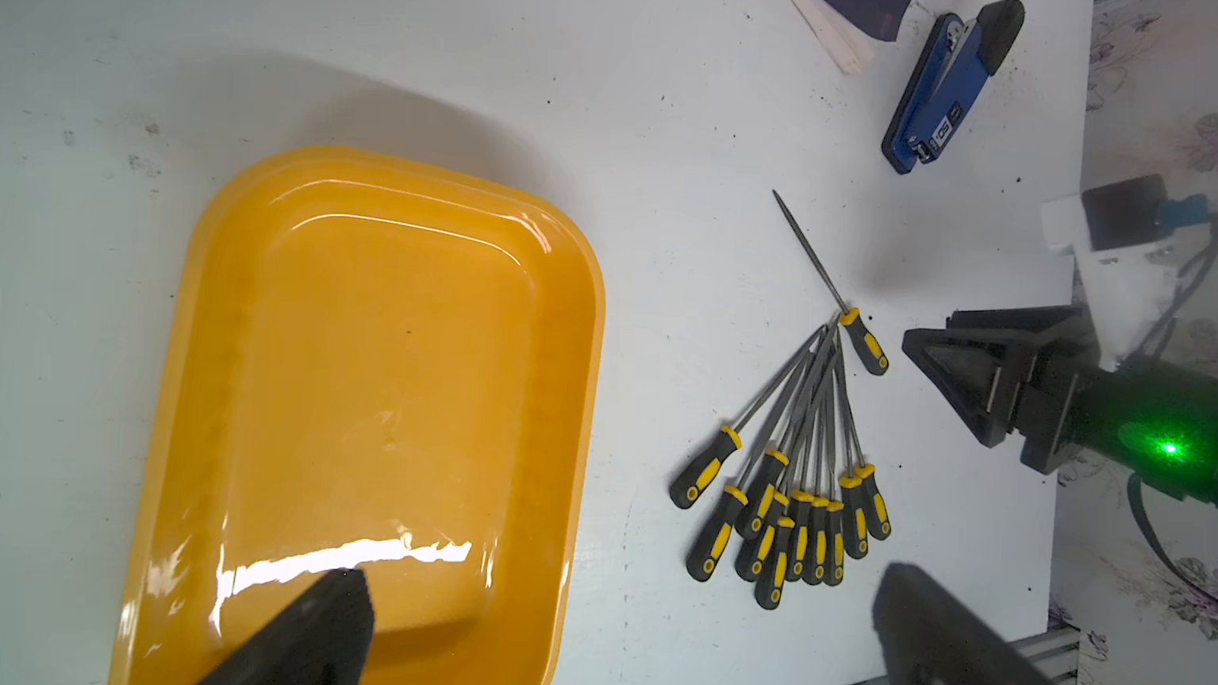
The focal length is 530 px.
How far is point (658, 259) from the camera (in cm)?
35.4
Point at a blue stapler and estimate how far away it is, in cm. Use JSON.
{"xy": [965, 50], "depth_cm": 44.9}
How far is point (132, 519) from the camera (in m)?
0.232
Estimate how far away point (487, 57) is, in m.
0.301
